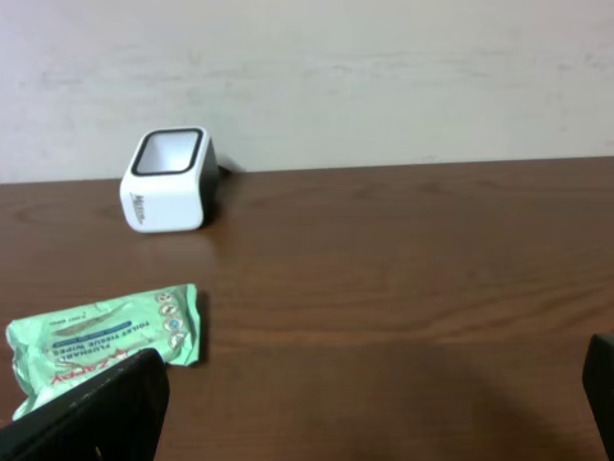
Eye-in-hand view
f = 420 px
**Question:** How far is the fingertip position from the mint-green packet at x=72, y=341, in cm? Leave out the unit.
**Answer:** 28.3

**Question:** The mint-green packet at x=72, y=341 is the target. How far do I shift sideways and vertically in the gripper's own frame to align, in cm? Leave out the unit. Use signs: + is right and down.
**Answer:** -20.6, 11.9

